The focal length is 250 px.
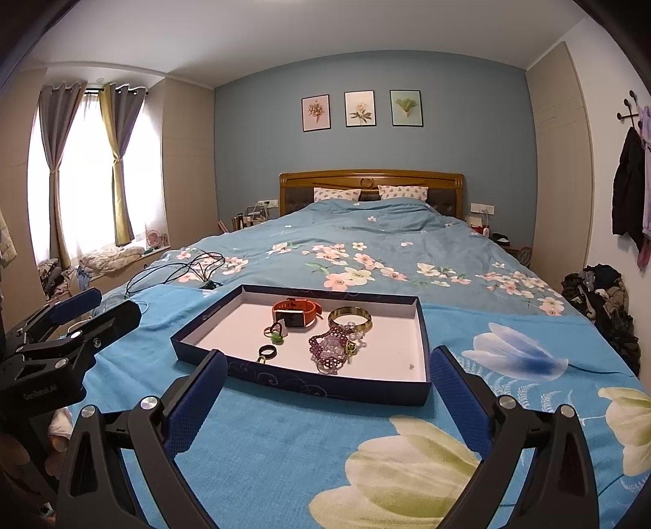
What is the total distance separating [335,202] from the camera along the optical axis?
2061 mm

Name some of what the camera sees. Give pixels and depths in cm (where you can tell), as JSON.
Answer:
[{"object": "blue cloth", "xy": [285, 440], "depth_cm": 17.8}, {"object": "black ring", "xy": [267, 350]}, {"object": "orange watch", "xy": [295, 312], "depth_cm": 33.8}, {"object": "gold bangle", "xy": [350, 316]}, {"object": "bed", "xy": [366, 252], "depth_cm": 95.8}, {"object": "purple bead bracelet", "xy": [328, 350]}]

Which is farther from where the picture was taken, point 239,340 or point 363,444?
point 239,340

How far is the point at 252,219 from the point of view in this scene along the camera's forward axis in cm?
255.1

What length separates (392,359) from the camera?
0.274m

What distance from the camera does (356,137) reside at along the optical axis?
209.9 cm

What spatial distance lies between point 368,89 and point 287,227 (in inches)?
65.63

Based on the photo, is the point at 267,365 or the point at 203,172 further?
the point at 203,172

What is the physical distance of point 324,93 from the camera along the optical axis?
199.5 centimetres

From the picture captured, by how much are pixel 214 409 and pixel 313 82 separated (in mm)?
2802

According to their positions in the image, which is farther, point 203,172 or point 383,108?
point 203,172

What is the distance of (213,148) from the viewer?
2519 mm

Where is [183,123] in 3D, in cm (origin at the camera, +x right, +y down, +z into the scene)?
(-155.5, -171.8, 198.3)

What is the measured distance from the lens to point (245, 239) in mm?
1299

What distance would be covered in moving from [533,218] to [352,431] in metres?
2.717

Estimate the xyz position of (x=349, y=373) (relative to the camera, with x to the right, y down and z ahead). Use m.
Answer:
(0.025, 0.099, 0.257)

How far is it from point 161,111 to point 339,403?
114.02 inches

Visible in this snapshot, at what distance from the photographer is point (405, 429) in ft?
0.596
